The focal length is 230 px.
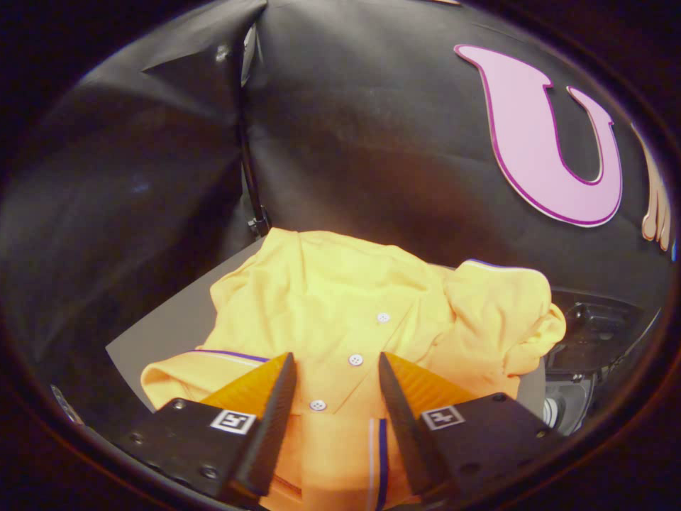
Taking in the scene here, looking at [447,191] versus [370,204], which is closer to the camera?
[447,191]

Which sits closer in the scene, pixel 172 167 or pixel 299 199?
pixel 172 167

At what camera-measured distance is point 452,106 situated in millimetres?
198

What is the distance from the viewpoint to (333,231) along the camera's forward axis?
37.3 cm

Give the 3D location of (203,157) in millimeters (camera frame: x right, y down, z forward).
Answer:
(-198, -167, 268)

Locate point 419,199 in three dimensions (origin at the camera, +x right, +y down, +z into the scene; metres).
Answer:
(0.102, -0.083, 0.282)

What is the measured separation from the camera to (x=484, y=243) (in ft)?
0.881

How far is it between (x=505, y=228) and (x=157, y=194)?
0.454 meters

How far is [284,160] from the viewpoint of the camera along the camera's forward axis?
0.329m

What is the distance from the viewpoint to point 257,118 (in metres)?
0.293

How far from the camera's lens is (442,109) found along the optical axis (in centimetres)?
20.5

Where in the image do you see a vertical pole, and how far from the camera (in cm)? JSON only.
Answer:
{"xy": [250, 184], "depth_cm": 37.9}

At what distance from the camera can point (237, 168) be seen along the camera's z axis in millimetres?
340

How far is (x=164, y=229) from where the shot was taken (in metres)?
0.250

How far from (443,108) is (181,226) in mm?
389

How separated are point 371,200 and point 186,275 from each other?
30.5 cm

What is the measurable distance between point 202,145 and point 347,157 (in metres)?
0.211

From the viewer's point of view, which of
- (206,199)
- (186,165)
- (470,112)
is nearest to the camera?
(470,112)

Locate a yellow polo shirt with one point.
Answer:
(343, 305)
